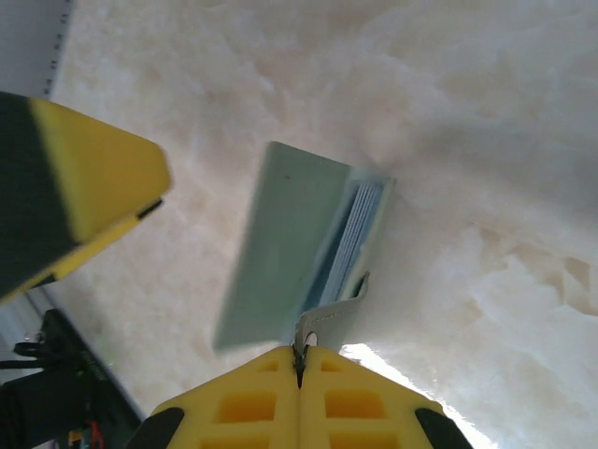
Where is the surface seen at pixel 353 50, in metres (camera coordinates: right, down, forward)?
(0.032, -0.105, 0.215)

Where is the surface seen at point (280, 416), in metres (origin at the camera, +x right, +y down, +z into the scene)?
(-0.003, 0.031, 0.061)

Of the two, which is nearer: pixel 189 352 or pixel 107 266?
pixel 189 352

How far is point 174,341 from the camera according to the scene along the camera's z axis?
0.30m

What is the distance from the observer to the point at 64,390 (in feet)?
1.10

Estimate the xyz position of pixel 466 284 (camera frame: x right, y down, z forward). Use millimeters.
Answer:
(83, 28, 182)

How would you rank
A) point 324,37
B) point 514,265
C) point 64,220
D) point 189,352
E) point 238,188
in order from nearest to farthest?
point 64,220
point 514,265
point 324,37
point 238,188
point 189,352

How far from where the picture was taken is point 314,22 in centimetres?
22.9

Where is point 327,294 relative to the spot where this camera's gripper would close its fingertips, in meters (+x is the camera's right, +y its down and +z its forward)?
(0.015, 0.002, 0.115)

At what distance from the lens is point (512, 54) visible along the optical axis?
0.562ft

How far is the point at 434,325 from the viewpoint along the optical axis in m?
0.19

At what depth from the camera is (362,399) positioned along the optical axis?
71mm

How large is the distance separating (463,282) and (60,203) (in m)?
0.17

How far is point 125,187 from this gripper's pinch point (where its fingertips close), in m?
0.07

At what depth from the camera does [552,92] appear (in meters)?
0.16

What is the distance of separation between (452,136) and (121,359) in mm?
336

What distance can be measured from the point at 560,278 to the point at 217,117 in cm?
23.5

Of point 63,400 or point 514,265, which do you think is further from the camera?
point 63,400

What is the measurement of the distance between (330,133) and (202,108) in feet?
0.38

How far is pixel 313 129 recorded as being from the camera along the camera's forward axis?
0.754 feet

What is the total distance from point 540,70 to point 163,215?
0.896ft

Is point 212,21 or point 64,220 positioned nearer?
point 64,220

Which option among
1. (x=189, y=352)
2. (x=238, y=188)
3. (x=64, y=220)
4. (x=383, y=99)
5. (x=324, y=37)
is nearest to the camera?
(x=64, y=220)

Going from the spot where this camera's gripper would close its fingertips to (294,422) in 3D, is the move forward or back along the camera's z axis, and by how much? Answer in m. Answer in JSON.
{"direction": "back", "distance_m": 0.034}

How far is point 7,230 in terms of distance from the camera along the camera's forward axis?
8.1 centimetres

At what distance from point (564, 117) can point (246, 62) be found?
0.20 m

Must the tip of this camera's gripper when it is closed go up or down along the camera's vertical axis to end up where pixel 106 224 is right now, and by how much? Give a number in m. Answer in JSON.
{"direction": "up", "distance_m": 0.036}
